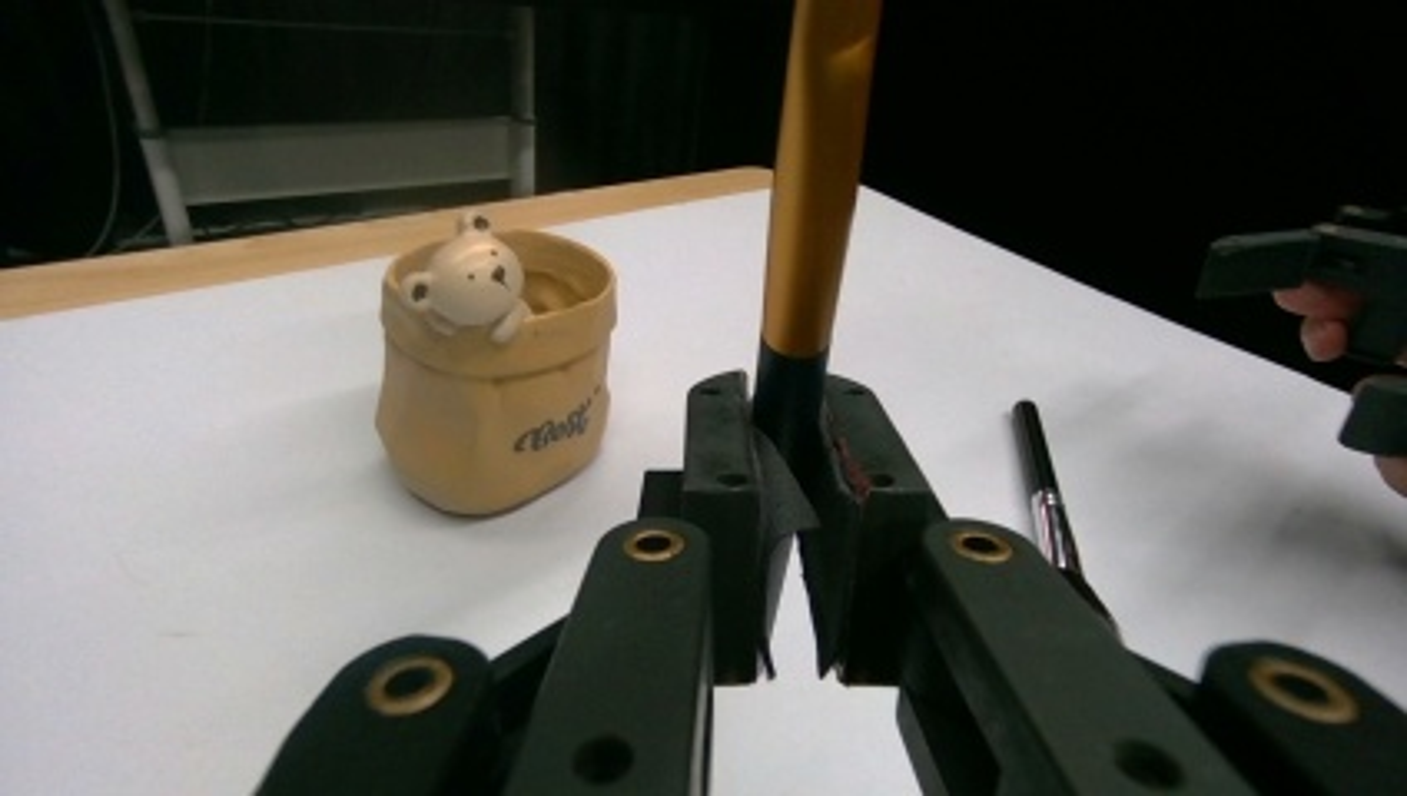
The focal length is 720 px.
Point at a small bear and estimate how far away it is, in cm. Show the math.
Position in the image: (472, 283)
Opposite edges: (435, 250), (517, 328)
Span in the image = sqrt((517 - 435)**2 + (328 - 250)**2) = 113 px
Physical span ~ 3.2 cm
Depth = focal length * physical span / span in the image = 720 * 3.2 / 113 = 20.4 cm
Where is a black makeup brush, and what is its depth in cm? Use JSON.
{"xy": [1043, 499], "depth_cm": 29.5}
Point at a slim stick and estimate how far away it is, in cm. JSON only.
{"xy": [821, 164], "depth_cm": 7.4}
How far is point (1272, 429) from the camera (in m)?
0.388
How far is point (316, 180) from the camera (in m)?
1.529
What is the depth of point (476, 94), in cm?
164.5
